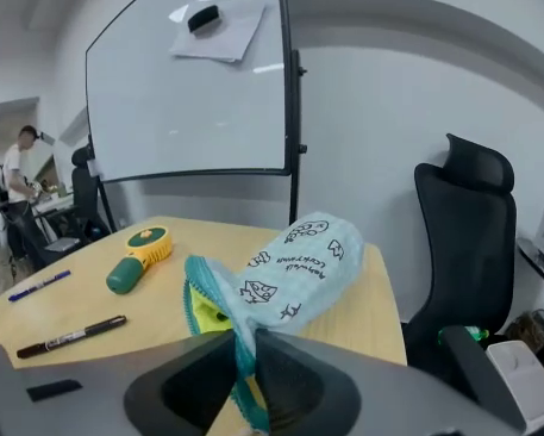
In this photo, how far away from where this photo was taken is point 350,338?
0.134 meters

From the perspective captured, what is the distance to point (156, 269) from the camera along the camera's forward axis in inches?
8.98

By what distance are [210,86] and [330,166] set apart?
52.2 cm

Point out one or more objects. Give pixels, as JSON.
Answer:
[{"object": "blue pen", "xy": [39, 285]}]

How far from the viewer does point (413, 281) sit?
2.427 feet

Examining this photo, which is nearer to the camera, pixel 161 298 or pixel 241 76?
pixel 161 298

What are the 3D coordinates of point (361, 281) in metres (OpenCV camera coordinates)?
(0.117, 0.079, 0.212)

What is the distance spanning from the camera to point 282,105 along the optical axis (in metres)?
0.441

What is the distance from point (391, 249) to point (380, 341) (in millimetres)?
755

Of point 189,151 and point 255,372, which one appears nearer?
point 255,372

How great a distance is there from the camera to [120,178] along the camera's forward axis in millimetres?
748

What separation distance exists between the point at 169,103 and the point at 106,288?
0.629m

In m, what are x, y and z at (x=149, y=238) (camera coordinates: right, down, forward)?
(-0.193, 0.029, 0.243)

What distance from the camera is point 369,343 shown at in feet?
0.417

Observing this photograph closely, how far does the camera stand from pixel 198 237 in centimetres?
34.1

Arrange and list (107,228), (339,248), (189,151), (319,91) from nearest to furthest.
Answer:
1. (339,248)
2. (189,151)
3. (319,91)
4. (107,228)

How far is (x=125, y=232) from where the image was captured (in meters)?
0.376

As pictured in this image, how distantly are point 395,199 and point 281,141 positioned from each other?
0.533m
